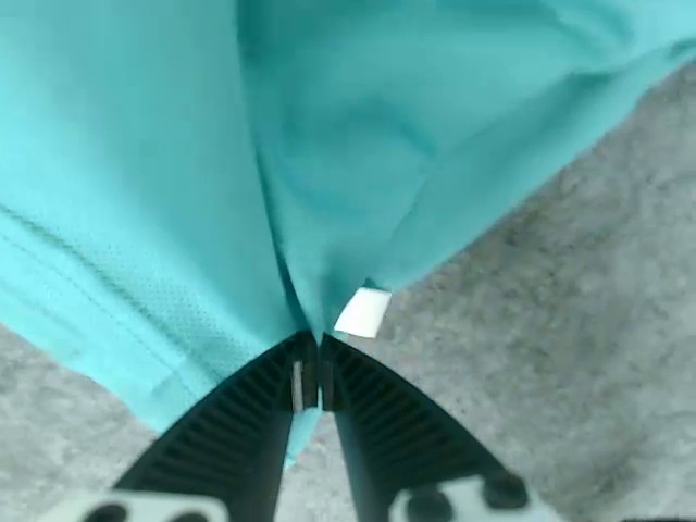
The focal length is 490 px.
the point at x=672, y=121/the point at x=589, y=323 farther from lens	The point at x=589, y=323.
the point at x=244, y=181 observed depth	12 cm.
the point at x=189, y=39 depth estimate	10 cm.
measured depth of the point at x=532, y=32	11 cm.
the point at x=159, y=460 distance from lens	8 cm.
the point at x=686, y=458 range from camera	21 cm.
estimated 3D distance, the point at x=244, y=181 to the point at x=159, y=460	6 cm.
